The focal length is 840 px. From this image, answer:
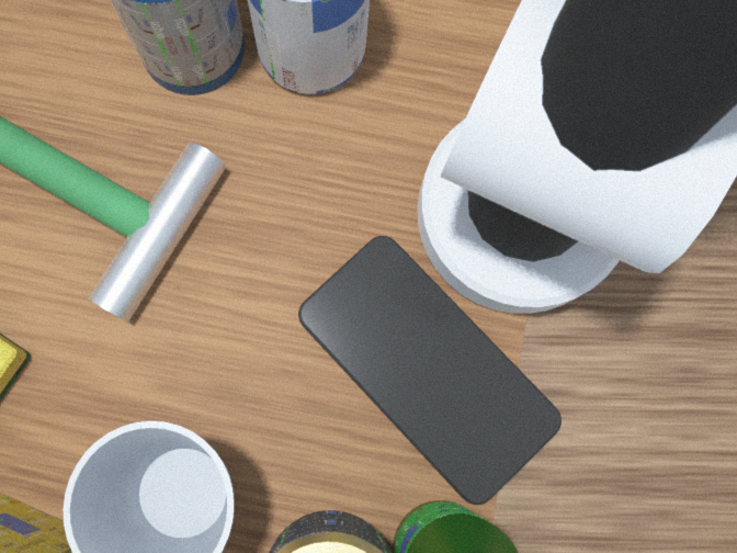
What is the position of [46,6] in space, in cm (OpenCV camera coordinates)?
(-20.7, -17.4, 53.1)

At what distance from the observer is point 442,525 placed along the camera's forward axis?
39.5cm

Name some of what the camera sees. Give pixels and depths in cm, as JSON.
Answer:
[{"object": "phone", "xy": [430, 370], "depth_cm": 49.2}, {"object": "hammer", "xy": [56, 172], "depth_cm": 48.6}, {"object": "cup", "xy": [149, 494], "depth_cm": 47.6}]

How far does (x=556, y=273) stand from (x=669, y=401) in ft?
0.356

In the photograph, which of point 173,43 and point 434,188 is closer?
point 173,43

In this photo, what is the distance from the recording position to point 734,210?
528 millimetres

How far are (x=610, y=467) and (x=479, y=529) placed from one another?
0.139 m

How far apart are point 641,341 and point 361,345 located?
0.555 feet

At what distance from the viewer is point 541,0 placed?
33.4 cm

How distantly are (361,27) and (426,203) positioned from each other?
0.105 metres

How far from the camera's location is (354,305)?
49.7 cm

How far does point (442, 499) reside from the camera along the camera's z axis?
19.17 inches

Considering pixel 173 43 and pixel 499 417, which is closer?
pixel 173 43

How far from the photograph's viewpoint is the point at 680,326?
1.685 feet

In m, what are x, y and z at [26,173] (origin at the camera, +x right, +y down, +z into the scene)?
(-0.203, -0.061, 0.491)

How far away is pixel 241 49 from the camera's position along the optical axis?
52.1cm

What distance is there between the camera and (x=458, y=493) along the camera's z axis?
0.481 metres
